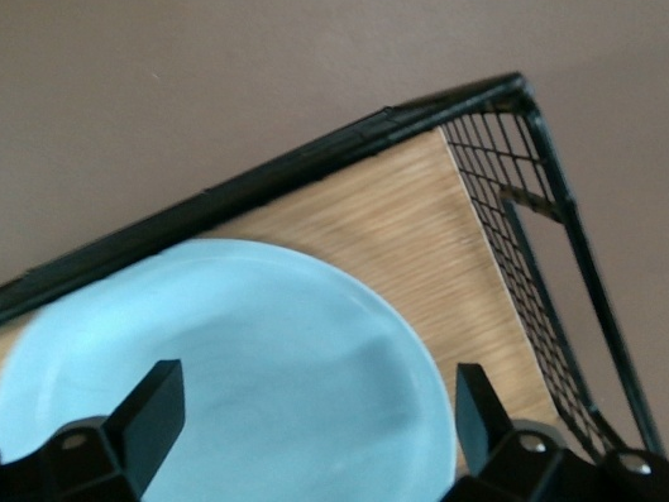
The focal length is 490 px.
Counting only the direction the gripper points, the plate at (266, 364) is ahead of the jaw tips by 4.6cm.
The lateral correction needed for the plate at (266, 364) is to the left.
